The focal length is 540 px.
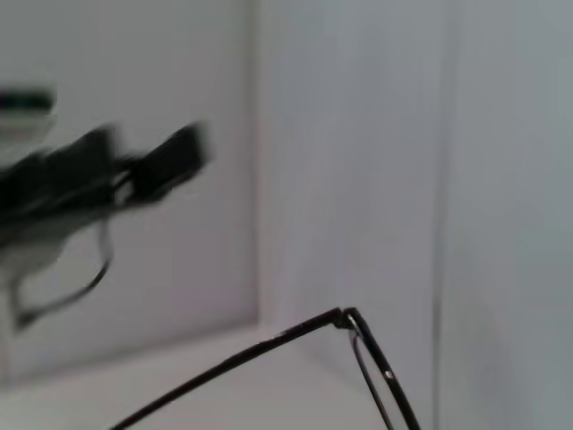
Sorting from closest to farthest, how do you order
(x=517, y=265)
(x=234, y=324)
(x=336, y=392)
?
(x=517, y=265)
(x=336, y=392)
(x=234, y=324)

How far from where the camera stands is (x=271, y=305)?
0.83 m

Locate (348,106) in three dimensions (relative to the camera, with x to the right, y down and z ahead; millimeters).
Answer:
(66, -129, 635)

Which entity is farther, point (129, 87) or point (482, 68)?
point (129, 87)

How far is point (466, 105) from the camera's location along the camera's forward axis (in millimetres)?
500

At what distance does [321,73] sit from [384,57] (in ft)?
0.34

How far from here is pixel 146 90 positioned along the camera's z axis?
72.7 cm

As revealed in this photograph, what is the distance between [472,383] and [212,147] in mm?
470

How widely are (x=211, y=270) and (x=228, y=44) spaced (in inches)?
13.15

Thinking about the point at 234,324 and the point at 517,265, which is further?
the point at 234,324

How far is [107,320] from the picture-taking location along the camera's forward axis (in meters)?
0.76

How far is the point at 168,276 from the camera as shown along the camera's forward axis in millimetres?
796

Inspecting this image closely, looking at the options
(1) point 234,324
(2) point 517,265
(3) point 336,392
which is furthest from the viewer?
(1) point 234,324

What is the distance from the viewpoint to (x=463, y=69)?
50.0cm

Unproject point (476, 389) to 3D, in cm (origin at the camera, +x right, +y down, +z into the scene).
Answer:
(17.8, 16.7, 52.8)

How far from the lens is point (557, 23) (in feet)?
1.34

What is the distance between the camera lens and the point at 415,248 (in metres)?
0.58

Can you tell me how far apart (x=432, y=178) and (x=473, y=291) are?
0.12m

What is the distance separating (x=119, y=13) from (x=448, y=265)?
19.96 inches

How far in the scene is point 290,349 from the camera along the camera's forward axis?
2.479 feet

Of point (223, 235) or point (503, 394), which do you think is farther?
point (223, 235)

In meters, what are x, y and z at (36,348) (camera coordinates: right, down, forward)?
(-0.338, 0.173, 0.721)

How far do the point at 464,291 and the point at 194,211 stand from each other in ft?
1.37
